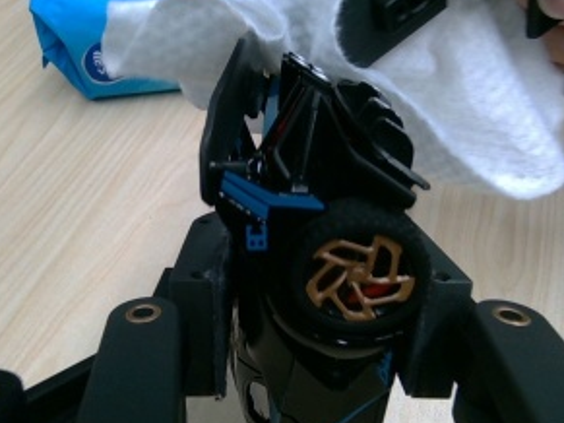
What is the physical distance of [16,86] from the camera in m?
0.294

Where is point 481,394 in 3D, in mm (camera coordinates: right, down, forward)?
(32, 30, 69)

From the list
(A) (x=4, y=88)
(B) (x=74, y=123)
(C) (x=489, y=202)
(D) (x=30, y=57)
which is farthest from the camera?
(D) (x=30, y=57)

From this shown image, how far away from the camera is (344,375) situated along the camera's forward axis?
0.266 ft

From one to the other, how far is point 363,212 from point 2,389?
6.0 cm

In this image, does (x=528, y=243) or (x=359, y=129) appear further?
(x=528, y=243)

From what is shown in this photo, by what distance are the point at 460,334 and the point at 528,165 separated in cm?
7.1

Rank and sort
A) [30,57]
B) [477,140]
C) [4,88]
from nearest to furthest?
[477,140] < [4,88] < [30,57]

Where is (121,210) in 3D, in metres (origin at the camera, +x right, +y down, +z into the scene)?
(-0.091, -0.001, 0.233)

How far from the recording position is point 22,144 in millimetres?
262

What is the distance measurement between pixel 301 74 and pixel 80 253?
185mm

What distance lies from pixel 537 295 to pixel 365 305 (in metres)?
0.172

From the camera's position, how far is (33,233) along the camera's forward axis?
224 mm

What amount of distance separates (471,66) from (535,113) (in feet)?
0.084

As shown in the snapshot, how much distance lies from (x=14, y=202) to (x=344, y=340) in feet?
0.761

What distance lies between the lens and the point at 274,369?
0.084 m

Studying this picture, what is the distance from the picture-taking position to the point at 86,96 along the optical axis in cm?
27.7

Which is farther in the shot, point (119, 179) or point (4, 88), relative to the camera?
point (4, 88)

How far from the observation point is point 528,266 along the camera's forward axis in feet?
0.708

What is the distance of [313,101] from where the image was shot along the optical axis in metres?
0.073

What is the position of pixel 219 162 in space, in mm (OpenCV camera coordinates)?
(-11, -9, 74)

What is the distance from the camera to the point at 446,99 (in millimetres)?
122
